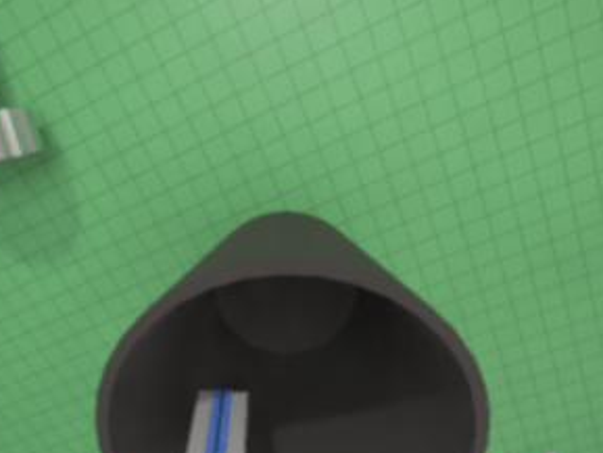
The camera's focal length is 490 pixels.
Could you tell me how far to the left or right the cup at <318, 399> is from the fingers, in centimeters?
right 3.1cm
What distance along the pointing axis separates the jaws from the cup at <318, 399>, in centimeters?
2.9cm
